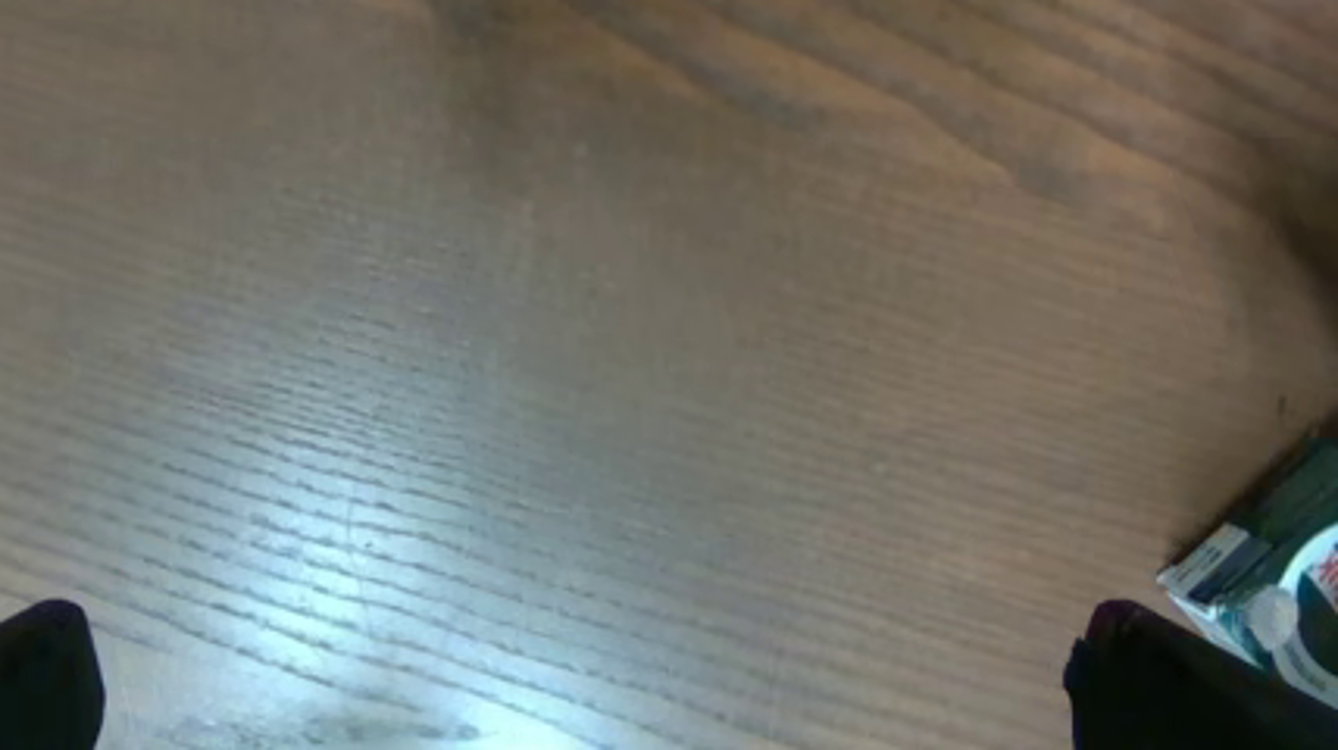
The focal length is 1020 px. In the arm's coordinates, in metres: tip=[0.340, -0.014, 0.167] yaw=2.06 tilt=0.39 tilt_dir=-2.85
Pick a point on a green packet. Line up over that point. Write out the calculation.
Green packet: at (1323, 585)
Going straight down, the gripper lands at: (516, 383)
Offset right in the picture ~ 0.207 m
Offset up in the picture ~ -0.049 m
Picture right, in the arm's axes = (cos(yaw), sin(yaw)) = (cos(2.06), sin(2.06)) = (-0.470, 0.883)
Picture up, in the arm's axes = (-sin(yaw), cos(yaw)) = (-0.883, -0.470)
Move = offset right * picture right + offset up * picture up = 0.207 * (-0.470, 0.883) + (-0.049) * (-0.883, -0.470) = (-0.054, 0.206) m
Goal = tip + move = (0.340, -0.014) + (-0.054, 0.206) = (0.286, 0.192) m
Distance to move = sqrt((-0.054)**2 + 0.206**2) = 0.213 m
Lined up already (within 0.02 m)? 0.213 >= 0.02, so no
